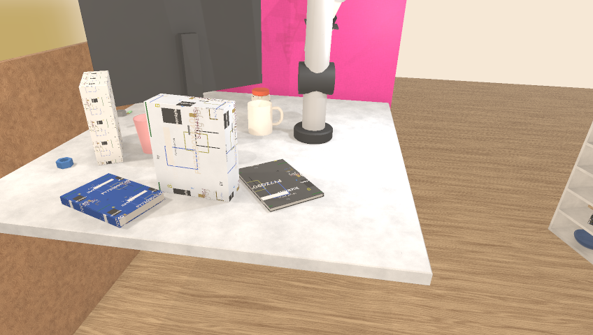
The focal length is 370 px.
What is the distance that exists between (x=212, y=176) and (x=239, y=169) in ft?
0.480

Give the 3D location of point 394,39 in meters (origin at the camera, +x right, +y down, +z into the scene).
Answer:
(0.370, -0.486, 1.399)

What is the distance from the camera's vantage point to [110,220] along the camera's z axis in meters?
0.726

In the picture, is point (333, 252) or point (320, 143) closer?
point (333, 252)

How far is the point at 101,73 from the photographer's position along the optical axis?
0.976m

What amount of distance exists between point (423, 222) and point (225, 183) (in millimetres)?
1620

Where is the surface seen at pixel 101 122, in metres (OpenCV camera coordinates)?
(-0.481, -0.111, 0.911)

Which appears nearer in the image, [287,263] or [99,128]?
[287,263]

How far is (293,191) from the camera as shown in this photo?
84.4 cm

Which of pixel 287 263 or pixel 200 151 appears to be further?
pixel 200 151

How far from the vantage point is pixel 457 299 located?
1.613m

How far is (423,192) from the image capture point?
7.929 feet

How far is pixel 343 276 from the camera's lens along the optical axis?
1.716 meters

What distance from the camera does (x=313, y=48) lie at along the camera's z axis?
995 millimetres

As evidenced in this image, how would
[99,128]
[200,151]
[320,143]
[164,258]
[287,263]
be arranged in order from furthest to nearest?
1. [164,258]
2. [320,143]
3. [99,128]
4. [200,151]
5. [287,263]

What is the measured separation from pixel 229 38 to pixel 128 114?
44.6 centimetres

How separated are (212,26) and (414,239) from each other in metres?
0.942

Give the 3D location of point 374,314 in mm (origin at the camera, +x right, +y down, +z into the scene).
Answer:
(323, 609, 1527)

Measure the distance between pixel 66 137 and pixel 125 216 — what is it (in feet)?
2.439

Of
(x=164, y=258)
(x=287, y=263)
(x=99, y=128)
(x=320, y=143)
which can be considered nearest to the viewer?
(x=287, y=263)

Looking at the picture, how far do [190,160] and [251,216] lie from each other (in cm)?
17.7

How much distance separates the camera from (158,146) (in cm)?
79.1

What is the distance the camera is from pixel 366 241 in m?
0.705
